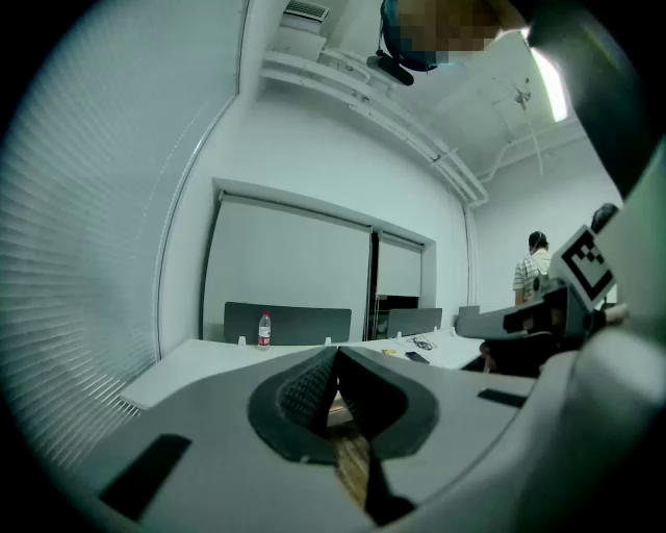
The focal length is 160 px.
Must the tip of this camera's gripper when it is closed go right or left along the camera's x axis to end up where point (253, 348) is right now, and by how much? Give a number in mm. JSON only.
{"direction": "left", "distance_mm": 499}

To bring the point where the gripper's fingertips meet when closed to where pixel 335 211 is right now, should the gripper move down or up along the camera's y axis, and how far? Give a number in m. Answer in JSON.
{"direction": "up", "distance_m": 0.521}

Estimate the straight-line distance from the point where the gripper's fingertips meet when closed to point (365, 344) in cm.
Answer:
113.7

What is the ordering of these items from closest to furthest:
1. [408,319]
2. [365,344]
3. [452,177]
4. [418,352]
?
1. [418,352]
2. [365,344]
3. [408,319]
4. [452,177]

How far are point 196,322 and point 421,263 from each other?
2.341 m

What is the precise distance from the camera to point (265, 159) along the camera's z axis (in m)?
0.987

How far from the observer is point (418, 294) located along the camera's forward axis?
5.988 feet

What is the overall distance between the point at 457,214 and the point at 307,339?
2.901m

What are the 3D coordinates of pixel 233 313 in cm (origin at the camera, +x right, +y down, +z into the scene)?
(-60.1, 27.5, 80.2)

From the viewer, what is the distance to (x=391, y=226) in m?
1.493

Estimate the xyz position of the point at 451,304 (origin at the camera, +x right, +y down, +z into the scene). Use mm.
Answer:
(1541, 508, 1810)

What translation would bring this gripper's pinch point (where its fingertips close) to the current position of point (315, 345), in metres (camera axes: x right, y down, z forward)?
(-0.147, 0.474, 0.878)

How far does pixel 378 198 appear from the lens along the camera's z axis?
1399 millimetres

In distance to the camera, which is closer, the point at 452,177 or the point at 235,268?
the point at 235,268

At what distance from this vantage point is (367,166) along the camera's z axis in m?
1.403

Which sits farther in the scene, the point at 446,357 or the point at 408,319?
the point at 408,319

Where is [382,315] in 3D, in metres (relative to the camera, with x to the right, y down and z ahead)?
(0.482, 0.517, 1.573)

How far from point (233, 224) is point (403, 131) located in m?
1.979

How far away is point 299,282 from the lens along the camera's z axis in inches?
45.85

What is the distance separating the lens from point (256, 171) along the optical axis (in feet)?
3.127

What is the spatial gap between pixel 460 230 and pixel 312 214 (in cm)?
245.0

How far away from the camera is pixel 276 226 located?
3.711ft

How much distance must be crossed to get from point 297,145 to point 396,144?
1.380m

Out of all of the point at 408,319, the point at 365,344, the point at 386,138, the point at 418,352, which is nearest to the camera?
the point at 418,352

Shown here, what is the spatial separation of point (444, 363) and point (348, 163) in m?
1.719

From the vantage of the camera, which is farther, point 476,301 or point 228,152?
point 476,301

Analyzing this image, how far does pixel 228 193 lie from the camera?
100.0 cm
